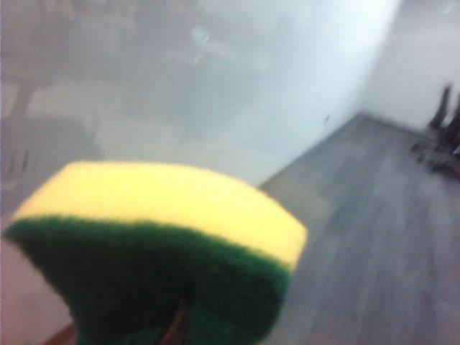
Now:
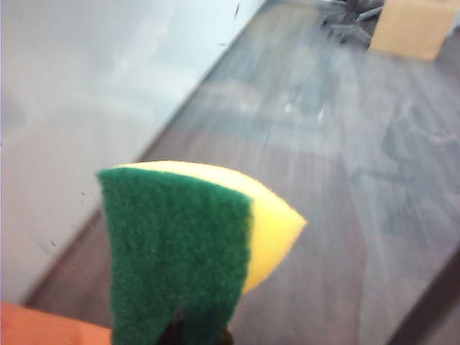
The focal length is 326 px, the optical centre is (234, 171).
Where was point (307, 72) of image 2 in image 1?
[392, 191]
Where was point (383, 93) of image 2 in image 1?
out of view
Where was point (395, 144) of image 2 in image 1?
out of view
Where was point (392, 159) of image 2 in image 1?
out of view
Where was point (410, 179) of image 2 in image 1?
out of view
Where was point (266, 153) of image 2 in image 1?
[334, 272]
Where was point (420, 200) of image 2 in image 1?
out of view
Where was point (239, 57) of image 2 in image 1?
[320, 160]
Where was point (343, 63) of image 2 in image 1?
[434, 192]
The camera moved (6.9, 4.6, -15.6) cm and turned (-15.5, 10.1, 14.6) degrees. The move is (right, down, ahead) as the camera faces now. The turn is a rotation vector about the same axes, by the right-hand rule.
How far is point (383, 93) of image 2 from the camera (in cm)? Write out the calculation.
Same point in image 1: out of view, so can't triangulate
Depth by eye ≈ 288.0 cm
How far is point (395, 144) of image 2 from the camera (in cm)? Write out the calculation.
Same point in image 1: out of view, so can't triangulate
Depth by eye ≈ 221.3 cm
